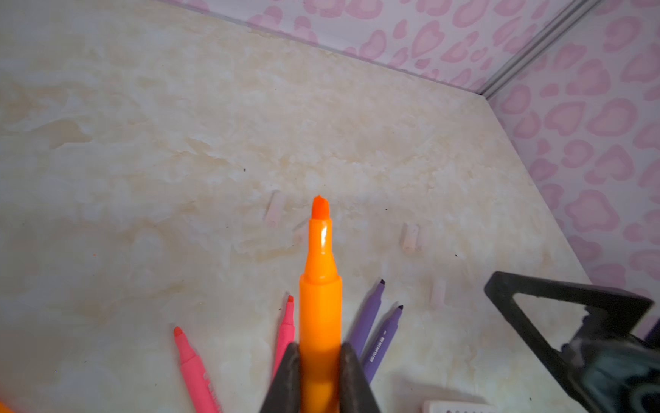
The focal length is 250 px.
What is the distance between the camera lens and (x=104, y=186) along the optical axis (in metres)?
0.219

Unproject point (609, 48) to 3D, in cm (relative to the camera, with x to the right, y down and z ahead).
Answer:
(58.7, -31.0, 57.1)

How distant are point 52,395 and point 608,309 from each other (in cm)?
34.4

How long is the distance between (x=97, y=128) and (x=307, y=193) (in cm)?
22.1

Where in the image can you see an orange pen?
[320,300]

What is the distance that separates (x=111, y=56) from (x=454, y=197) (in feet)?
1.697

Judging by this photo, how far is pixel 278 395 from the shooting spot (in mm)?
66

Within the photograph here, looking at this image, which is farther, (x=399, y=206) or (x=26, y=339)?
(x=399, y=206)

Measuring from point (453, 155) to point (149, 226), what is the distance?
0.514 metres

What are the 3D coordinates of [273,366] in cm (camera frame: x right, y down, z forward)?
(-5.1, 13.3, 22.0)

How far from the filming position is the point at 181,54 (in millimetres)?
322

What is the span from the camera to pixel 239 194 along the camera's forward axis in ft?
0.905

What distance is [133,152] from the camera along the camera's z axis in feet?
0.798

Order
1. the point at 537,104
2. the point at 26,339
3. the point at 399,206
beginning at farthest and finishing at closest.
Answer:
the point at 537,104 > the point at 399,206 > the point at 26,339

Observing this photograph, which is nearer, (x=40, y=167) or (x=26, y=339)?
(x=26, y=339)

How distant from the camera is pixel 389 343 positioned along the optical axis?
0.881 feet

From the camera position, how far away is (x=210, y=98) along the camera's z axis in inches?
12.30

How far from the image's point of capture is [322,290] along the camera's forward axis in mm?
79
